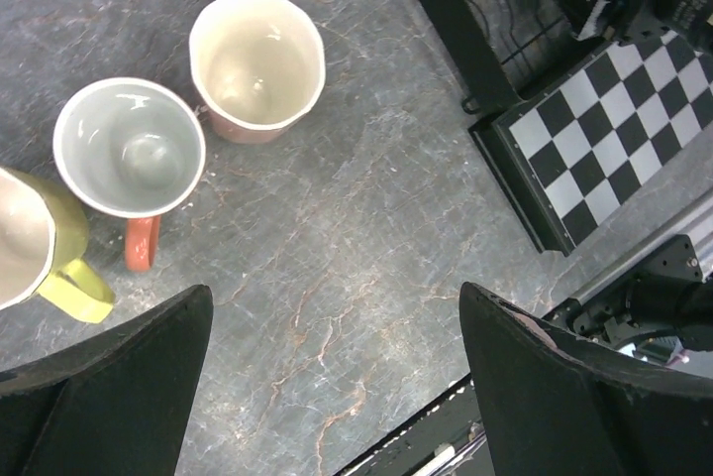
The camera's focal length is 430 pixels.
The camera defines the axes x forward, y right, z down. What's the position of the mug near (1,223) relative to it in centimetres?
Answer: (30.6, -24.4, -1.1)
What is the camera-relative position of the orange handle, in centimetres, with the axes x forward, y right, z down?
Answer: (27.2, -12.6, -0.8)
